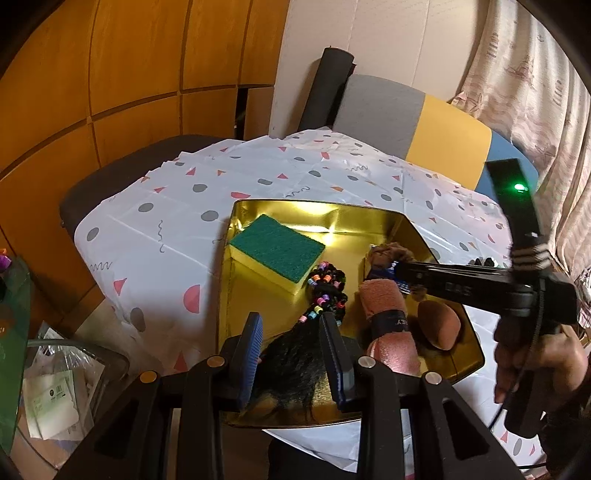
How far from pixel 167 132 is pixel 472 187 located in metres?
1.340

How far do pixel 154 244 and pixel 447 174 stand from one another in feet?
3.702

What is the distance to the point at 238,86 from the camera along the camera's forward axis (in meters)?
0.892

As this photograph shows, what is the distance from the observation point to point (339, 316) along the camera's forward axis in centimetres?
22.1

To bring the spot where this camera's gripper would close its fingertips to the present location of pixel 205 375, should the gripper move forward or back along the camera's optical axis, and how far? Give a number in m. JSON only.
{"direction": "back", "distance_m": 0.065}

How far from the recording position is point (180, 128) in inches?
28.91

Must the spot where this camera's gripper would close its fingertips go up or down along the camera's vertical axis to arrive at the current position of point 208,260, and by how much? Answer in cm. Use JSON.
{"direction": "up", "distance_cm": 3.1}

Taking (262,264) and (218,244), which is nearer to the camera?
(262,264)

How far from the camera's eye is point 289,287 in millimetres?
256

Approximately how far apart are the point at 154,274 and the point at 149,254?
39 millimetres

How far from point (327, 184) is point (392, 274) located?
28.9 cm

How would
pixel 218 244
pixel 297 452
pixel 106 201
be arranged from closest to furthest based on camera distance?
pixel 297 452
pixel 218 244
pixel 106 201

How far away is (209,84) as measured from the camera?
731 millimetres

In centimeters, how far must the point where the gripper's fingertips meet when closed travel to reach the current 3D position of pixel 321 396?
11.2

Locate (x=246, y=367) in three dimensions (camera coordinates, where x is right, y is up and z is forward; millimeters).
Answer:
(-16, -40, 75)

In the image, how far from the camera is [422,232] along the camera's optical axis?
0.411 metres

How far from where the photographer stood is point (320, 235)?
347mm

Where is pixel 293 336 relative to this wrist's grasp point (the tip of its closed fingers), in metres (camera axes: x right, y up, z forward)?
(0.003, -0.039, 0.072)

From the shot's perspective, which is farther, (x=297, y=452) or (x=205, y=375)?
(x=297, y=452)

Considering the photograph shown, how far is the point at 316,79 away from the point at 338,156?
74.1cm

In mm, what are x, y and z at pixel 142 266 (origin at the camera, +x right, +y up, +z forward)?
(-199, -12, 259)

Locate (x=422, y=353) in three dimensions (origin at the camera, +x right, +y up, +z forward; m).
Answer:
(0.159, -0.115, 0.223)

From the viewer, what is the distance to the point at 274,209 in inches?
12.80

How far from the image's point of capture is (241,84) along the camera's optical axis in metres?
0.899

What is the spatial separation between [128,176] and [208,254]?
37.5 centimetres

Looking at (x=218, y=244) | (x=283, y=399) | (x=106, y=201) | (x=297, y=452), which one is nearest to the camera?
(x=283, y=399)

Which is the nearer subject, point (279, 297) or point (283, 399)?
point (283, 399)
